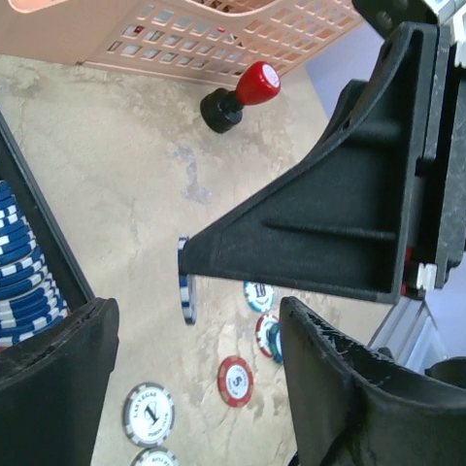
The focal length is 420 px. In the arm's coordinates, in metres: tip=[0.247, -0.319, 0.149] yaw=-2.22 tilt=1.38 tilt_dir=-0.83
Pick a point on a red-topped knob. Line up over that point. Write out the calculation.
Red-topped knob: pixel (259, 83)
Spot straight below the gripper: (38, 361)
Gap right in the image ≈ 0.117 m
Gap up in the image ≈ 0.247 m
Image right, in the arm's axes = (cos(yaw), sin(yaw)) = (cos(-2.22), sin(-2.22)) = (-0.605, -0.797)
Image up, in the arm's axes = (-sin(yaw), cos(yaw)) = (0.797, -0.605)
Move = gap right * image right + gap up * image up = 0.117 * (-0.605, -0.797) + 0.247 * (0.797, -0.605) = (0.126, -0.243) m
Target = tip + move = (0.247, -0.319) + (0.126, -0.243) = (0.373, -0.562) m
Length of the move = sqrt(0.126^2 + (-0.243)^2) = 0.274 m
Lined up before moving (within 0.02 m)? 0.274 >= 0.02, so no
